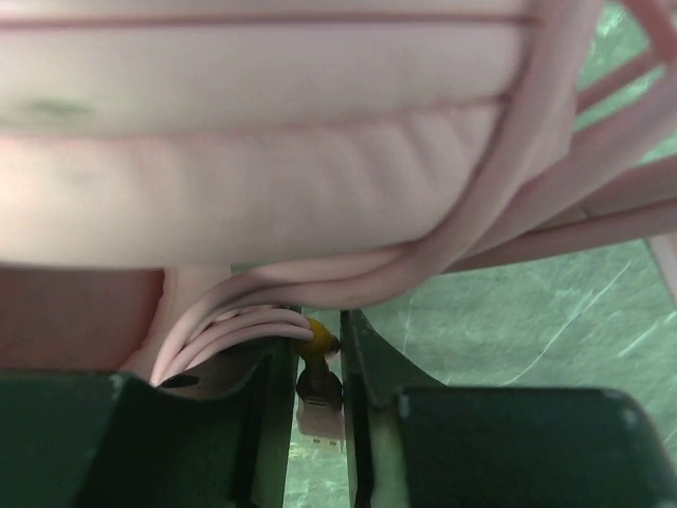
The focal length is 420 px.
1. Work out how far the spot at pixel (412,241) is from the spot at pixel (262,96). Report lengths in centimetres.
~4.2 cm
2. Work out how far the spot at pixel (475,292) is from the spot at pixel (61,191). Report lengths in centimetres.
~16.7 cm
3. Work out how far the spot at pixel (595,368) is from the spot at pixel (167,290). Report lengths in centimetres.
~22.1 cm
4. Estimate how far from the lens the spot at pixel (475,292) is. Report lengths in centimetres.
Somewhere near 19.2 cm.
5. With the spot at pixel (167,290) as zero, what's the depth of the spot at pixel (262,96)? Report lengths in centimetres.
Looks like -9.3 cm.
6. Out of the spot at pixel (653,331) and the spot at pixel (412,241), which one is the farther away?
That would be the spot at pixel (653,331).
